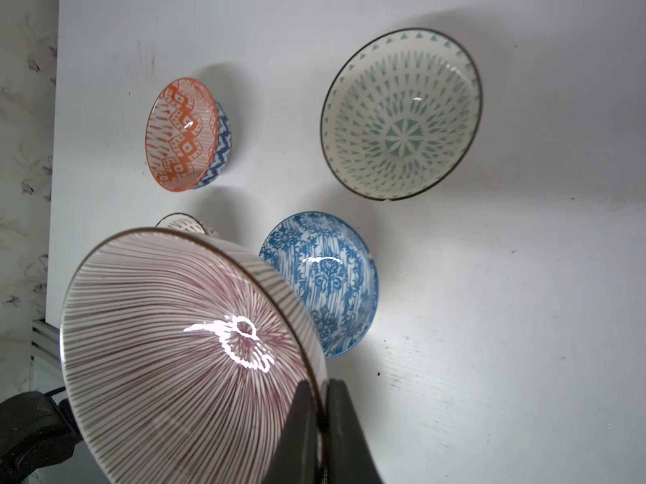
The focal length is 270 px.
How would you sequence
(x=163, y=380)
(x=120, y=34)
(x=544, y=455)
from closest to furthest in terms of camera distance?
1. (x=163, y=380)
2. (x=544, y=455)
3. (x=120, y=34)

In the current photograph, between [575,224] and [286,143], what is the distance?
0.27 m

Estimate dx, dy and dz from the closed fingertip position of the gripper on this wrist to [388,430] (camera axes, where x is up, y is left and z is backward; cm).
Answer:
(-11.8, -6.4, -16.8)

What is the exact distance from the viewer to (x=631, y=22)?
194 millimetres

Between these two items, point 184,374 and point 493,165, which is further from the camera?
point 493,165

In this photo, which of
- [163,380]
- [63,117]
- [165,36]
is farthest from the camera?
[63,117]

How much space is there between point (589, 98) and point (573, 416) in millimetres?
220

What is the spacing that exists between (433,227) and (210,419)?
0.698 feet

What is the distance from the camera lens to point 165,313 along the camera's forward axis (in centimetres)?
12.7

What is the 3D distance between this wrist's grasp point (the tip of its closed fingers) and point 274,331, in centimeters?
4.3

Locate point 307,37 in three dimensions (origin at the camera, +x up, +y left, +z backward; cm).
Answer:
(20.8, 1.7, -29.4)

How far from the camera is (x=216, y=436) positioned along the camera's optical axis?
0.12 meters

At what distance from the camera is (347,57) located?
0.912 ft

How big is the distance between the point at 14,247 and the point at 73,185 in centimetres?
19.3

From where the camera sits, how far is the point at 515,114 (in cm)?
22.1

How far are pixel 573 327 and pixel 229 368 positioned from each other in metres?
0.24

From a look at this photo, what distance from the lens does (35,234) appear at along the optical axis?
55.0 cm

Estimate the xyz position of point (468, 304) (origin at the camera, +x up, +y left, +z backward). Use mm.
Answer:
(-50, -124, -235)

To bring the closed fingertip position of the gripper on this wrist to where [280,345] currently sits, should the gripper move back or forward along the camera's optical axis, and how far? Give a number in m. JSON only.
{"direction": "forward", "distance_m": 0.036}

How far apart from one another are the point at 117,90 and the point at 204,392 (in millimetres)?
511

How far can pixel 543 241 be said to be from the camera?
215mm

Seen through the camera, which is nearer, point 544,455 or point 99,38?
point 544,455

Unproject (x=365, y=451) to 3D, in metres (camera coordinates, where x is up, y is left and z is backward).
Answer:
(-0.046, -0.010, -0.065)

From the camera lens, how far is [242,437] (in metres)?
0.12

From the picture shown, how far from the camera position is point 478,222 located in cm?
23.2

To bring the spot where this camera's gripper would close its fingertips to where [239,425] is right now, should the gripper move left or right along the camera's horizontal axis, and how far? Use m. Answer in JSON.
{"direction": "left", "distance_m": 0.037}

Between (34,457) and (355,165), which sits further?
(34,457)
